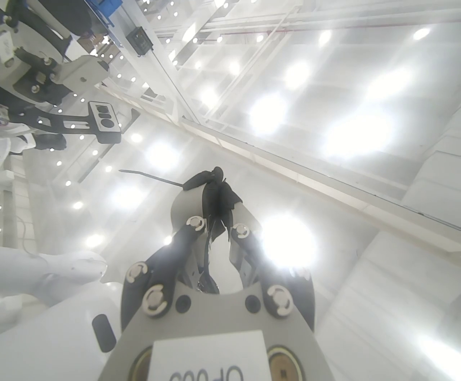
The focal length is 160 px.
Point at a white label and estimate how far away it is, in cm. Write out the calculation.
Pixel: (209, 353)
Endpoints: (151, 355), (267, 355)
Size in the image = 267 - 151 = 116 px
Actual size ~ 3.6 cm
Distance = focal length * actual size / size in the image = 160 * 3.6 / 116 = 5.0 cm
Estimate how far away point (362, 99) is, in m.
2.70
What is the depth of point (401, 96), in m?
2.42
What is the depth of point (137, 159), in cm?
510.2
